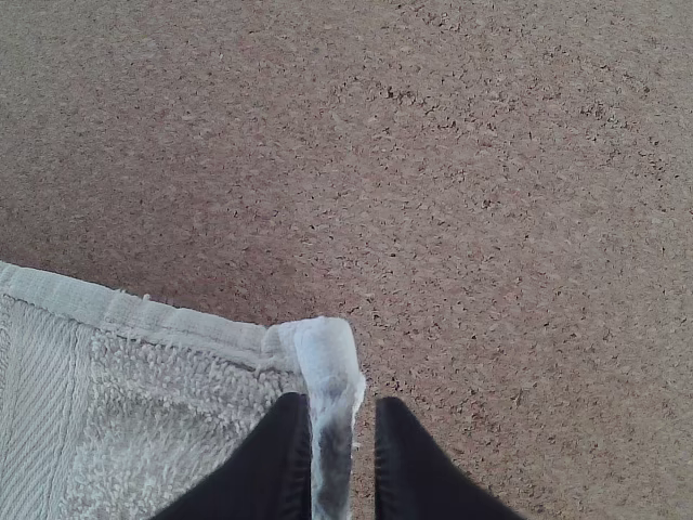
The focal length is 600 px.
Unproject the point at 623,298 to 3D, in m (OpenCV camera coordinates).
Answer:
(0.066, 0.006, 0.133)

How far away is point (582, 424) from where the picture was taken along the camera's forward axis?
132 millimetres

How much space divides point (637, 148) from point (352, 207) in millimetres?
75

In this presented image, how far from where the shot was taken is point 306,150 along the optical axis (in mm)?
141

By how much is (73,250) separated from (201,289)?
41 millimetres

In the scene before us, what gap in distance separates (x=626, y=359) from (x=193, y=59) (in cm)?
13.6

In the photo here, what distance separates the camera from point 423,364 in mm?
136

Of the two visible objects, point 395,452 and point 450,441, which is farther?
point 450,441

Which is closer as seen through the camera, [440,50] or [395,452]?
[395,452]

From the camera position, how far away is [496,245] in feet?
0.447

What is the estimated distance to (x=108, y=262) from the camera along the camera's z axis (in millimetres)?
144

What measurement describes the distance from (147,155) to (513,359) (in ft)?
0.344

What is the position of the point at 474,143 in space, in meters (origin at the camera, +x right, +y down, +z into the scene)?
(0.029, -0.031, 0.138)

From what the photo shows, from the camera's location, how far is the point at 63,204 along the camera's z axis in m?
0.146

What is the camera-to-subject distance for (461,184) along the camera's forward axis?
0.452 ft

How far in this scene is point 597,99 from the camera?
0.136 meters

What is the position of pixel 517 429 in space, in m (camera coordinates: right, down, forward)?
(0.039, 0.037, 0.133)

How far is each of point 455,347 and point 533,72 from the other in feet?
0.236

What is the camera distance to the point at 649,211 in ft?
0.438

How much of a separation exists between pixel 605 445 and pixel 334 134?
4.04 inches

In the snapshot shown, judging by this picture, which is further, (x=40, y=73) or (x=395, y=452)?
(x=40, y=73)
